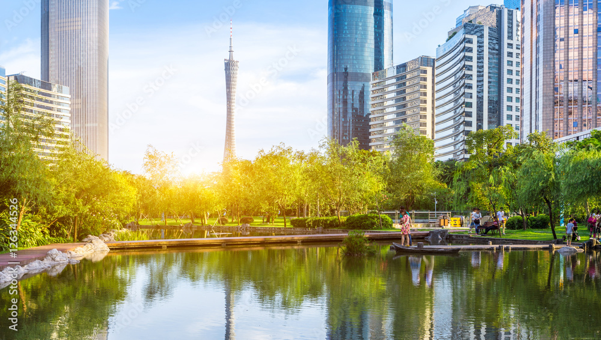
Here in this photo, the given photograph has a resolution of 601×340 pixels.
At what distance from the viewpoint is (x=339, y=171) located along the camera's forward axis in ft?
133

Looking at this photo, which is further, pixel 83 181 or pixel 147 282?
pixel 83 181

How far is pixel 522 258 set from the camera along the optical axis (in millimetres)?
20422

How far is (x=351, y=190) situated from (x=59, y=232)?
21594 mm

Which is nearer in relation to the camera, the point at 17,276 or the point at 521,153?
the point at 17,276

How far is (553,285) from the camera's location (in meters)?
13.4

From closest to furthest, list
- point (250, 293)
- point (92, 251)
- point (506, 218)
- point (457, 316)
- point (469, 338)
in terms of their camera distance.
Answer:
1. point (469, 338)
2. point (457, 316)
3. point (250, 293)
4. point (92, 251)
5. point (506, 218)

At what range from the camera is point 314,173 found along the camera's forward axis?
4156cm

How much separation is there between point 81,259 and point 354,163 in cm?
2587

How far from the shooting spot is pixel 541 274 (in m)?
15.5

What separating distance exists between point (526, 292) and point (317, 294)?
5033 mm

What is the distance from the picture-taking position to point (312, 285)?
44.5 feet

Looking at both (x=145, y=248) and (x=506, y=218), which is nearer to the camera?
(x=145, y=248)

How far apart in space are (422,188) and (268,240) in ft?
83.6

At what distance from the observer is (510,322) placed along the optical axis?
920cm

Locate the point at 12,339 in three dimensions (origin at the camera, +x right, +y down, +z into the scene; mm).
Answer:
(-4604, 2713, 8242)

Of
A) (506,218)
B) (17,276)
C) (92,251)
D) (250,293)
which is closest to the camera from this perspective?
(250,293)

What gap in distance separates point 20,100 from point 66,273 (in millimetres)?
10341

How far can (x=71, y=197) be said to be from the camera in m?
25.7

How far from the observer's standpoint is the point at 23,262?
16891 mm

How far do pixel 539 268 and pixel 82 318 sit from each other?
14.1 m

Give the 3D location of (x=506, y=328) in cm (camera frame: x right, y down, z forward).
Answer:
(349, 270, 876)

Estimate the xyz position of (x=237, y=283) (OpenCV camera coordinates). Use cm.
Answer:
(-172, 310, 1402)
